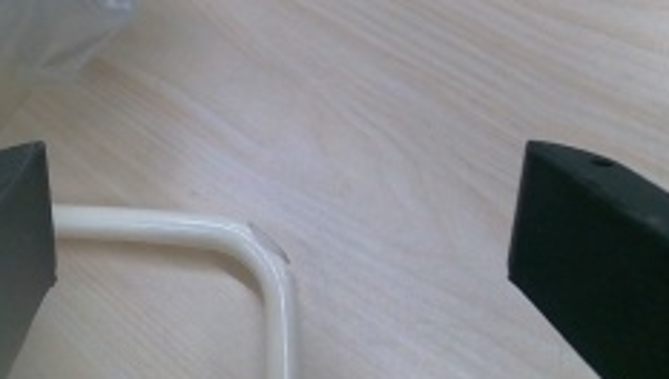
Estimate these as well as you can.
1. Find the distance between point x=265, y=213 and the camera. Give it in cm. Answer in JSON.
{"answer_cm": 20.9}
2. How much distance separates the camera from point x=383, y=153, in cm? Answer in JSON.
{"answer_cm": 22.1}
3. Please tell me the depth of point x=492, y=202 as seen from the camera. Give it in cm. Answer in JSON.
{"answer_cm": 21.7}
